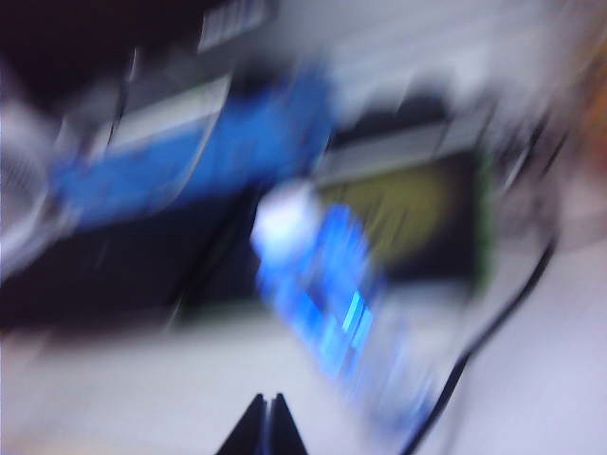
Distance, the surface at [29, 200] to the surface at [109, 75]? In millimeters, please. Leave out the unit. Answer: 307
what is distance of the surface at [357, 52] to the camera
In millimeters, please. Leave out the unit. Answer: 684
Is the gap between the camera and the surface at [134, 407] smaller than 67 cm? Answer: Yes.
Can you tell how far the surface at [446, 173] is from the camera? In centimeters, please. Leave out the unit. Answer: 40.7
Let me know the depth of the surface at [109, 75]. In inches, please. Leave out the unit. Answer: 28.4
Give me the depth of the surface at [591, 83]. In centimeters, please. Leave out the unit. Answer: 40.3
